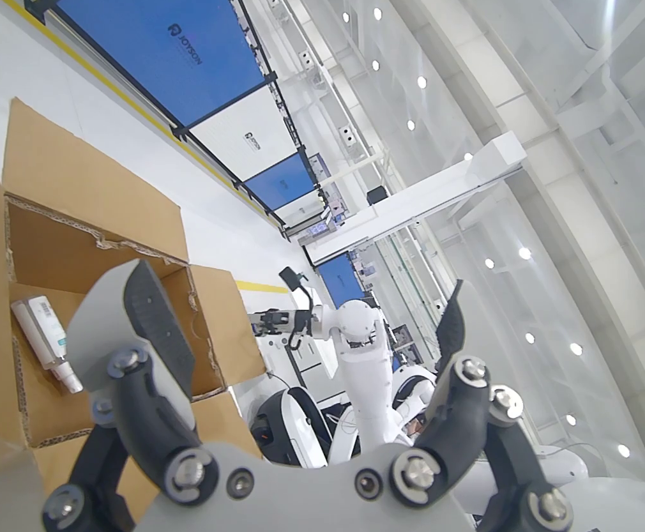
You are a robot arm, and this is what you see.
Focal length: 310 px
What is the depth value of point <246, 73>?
Approx. 269 centimetres.
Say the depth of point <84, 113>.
Approx. 167 centimetres.
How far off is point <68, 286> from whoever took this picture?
Approx. 42 centimetres.
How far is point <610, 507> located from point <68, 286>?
Approx. 73 centimetres.
